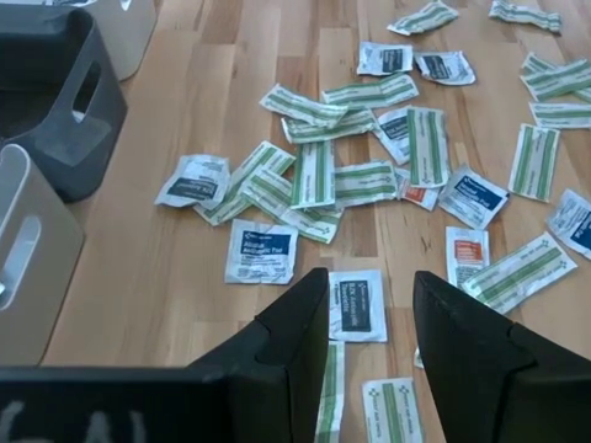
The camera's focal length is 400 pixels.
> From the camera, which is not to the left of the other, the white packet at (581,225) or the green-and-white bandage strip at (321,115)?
The white packet
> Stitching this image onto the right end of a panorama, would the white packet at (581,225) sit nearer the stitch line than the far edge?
No
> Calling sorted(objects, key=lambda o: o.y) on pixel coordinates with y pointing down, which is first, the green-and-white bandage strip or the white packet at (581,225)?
The green-and-white bandage strip
